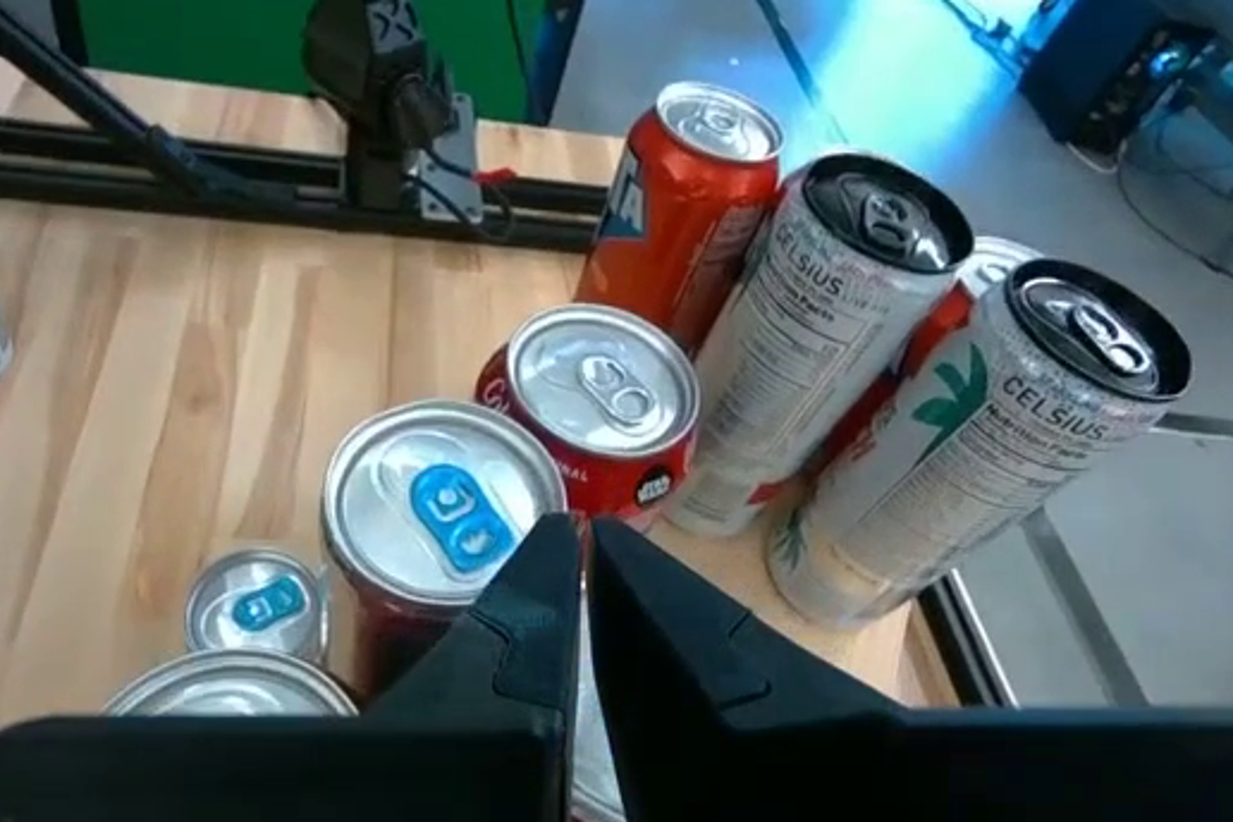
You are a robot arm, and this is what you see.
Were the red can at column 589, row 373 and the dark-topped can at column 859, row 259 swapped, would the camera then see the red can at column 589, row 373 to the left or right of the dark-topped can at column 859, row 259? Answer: right
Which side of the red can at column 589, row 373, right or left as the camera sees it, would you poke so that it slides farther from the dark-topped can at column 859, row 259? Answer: right
